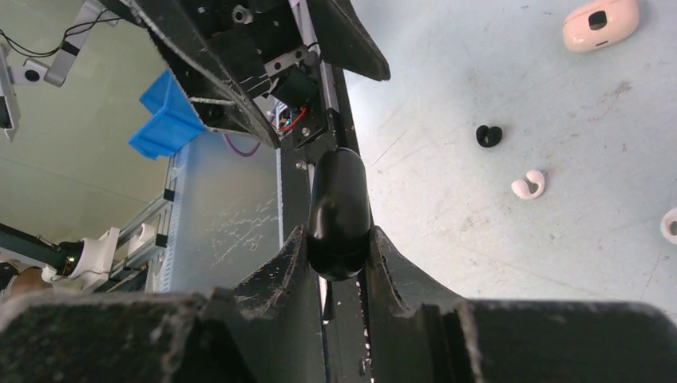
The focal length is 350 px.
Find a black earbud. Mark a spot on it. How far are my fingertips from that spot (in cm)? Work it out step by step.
Where the fingertips would meet: pixel (339, 233), depth ~ 14.9 cm
Black earbud: pixel (489, 135), depth ~ 34.0 cm
Ahead = object depth - fingertip depth = 34.0 - 14.9 = 19.1 cm
Right of the fingertips ~ 14.8 cm
Down from the fingertips ~ -7.4 cm
Straight-line distance = sqrt(ahead**2 + right**2 + down**2) = sqrt(19.1**2 + 14.8**2 + (-7.4)**2) = 25.3 cm
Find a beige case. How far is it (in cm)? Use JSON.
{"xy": [603, 21], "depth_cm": 29.4}
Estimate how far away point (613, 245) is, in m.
0.26
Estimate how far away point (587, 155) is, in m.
0.29
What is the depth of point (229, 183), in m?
0.67
